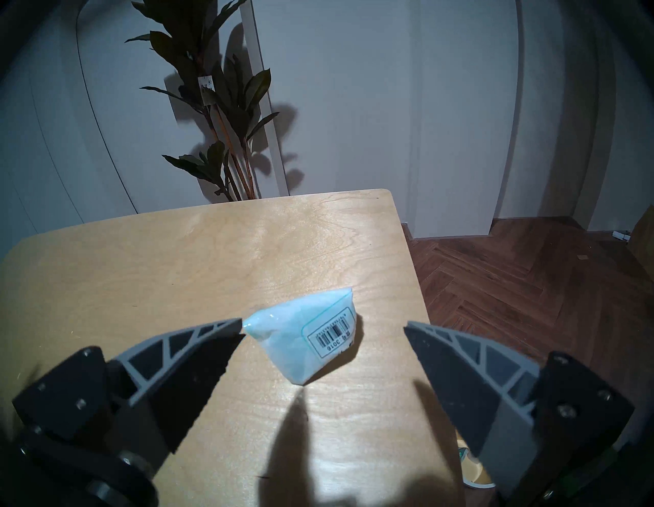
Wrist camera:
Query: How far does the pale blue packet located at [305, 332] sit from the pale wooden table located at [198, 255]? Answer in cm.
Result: 23.8 centimetres
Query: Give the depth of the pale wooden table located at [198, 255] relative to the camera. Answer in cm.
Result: 33.6 centimetres
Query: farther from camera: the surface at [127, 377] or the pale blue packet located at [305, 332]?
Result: The pale blue packet located at [305, 332]
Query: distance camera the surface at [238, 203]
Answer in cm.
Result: 45.7 centimetres
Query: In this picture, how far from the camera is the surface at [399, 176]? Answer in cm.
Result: 152.7 centimetres
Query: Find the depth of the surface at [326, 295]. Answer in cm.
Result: 18.5 centimetres
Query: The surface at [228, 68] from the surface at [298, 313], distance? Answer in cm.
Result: 132.4 centimetres
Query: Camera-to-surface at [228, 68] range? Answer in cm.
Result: 104.0 centimetres
